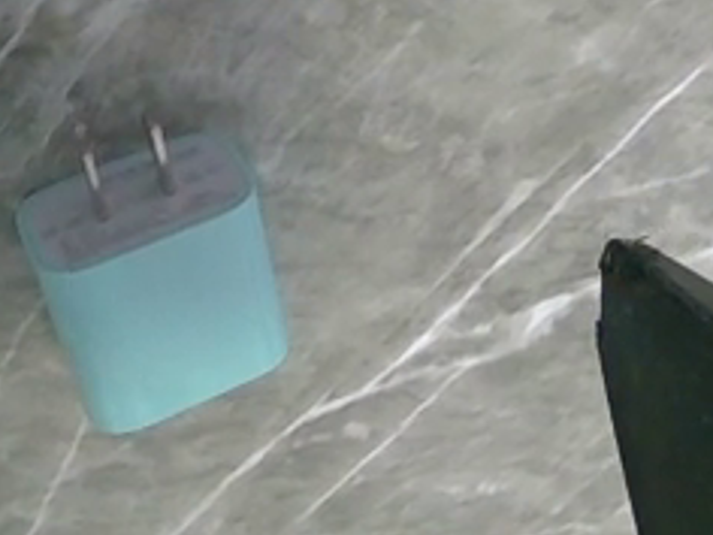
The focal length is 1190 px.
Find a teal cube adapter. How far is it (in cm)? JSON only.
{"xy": [146, 249], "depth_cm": 20.3}
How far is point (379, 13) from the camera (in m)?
0.234
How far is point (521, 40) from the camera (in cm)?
25.4
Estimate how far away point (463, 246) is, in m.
0.279
